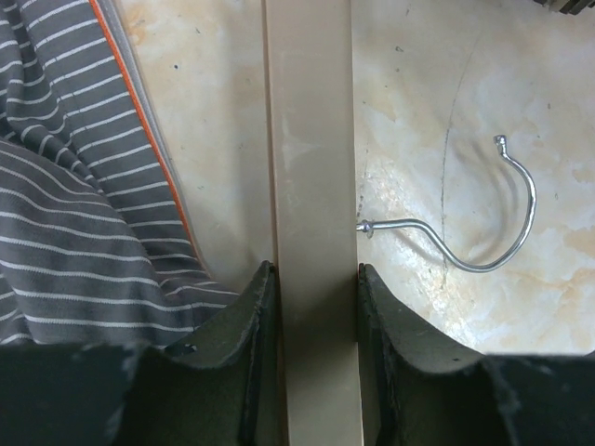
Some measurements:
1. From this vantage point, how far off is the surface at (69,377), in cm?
3.3 centimeters
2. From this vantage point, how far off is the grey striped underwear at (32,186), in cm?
13.7 centimeters
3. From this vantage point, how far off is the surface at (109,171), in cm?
15.5 centimeters
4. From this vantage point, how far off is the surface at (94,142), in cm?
15.4 centimeters
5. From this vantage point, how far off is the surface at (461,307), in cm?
16.4 centimeters
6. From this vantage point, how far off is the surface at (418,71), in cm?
16.5 centimeters
